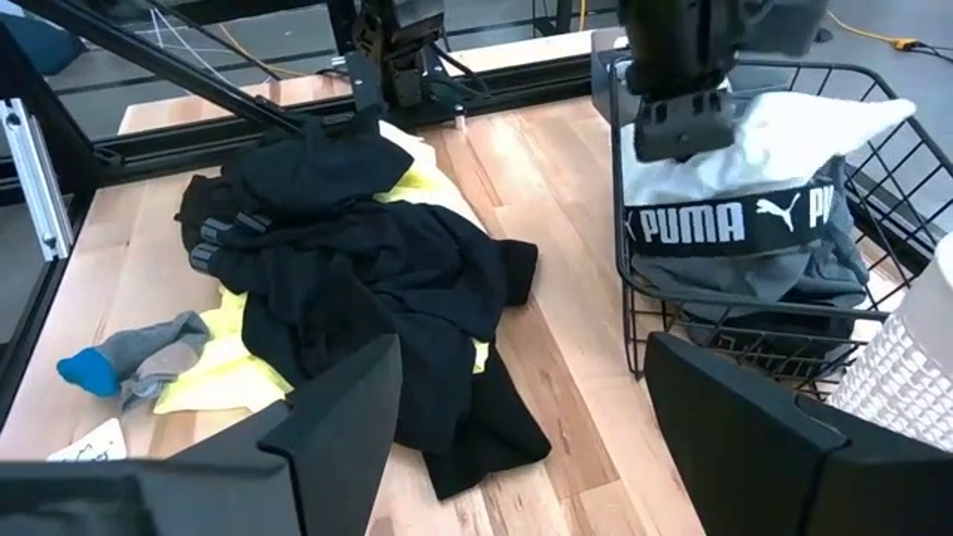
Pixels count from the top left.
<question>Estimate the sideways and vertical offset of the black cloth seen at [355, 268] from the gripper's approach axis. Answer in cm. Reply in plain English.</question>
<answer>The sideways and vertical offset from the gripper's axis to the black cloth seen at [355, 268] is 10.4 centimetres to the left and 6.6 centimetres down.</answer>
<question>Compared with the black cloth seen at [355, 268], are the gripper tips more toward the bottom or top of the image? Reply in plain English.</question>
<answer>The gripper tips are closer to the bottom edge than the black cloth seen at [355, 268].</answer>
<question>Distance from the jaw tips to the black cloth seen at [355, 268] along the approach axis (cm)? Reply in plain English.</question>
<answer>For the fingertips to be even with the black cloth seen at [355, 268], the arm must advance 22.6 centimetres.</answer>
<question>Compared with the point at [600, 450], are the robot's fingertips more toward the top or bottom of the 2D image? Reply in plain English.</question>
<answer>The robot's fingertips are nearer the top of the 2D image than the point at [600, 450].</answer>
